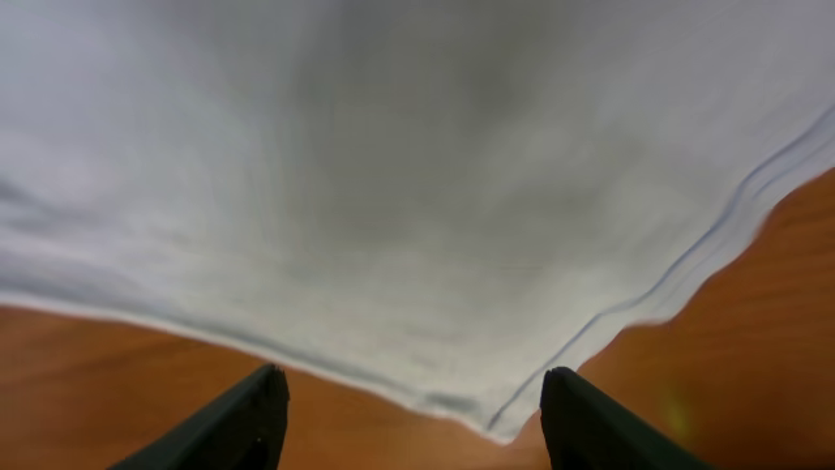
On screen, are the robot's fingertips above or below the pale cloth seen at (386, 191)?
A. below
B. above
A. below
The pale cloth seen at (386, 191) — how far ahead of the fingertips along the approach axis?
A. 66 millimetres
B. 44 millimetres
A. 66 millimetres
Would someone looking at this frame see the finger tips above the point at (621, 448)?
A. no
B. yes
B. yes
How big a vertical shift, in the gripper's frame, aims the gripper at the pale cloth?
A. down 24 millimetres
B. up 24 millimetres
B. up 24 millimetres
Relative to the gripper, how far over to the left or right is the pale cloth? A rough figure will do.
left 9 millimetres
